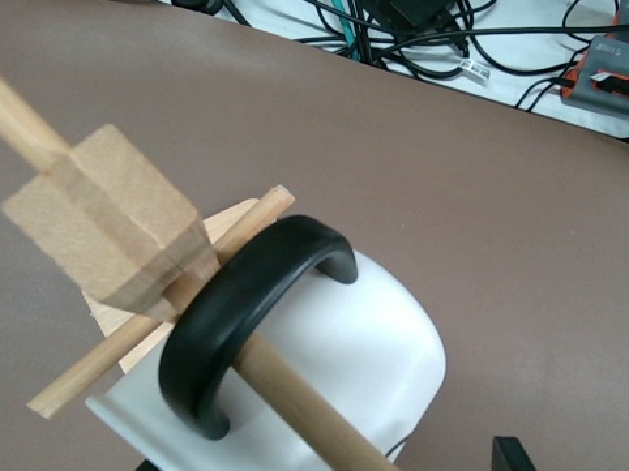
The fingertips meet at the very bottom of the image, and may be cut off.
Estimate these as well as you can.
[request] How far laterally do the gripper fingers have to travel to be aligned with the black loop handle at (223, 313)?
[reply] Left: 22 mm.
